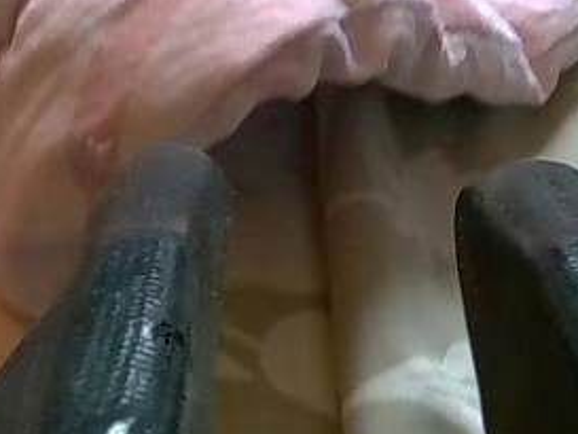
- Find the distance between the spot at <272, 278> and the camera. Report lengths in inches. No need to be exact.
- 9 inches.
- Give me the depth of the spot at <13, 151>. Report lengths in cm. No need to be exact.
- 18 centimeters.
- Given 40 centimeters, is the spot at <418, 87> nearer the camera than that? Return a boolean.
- True
